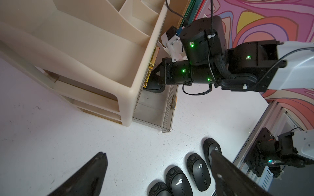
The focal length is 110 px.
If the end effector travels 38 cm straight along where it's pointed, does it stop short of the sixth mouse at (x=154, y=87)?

no

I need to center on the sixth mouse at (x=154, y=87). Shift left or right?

left

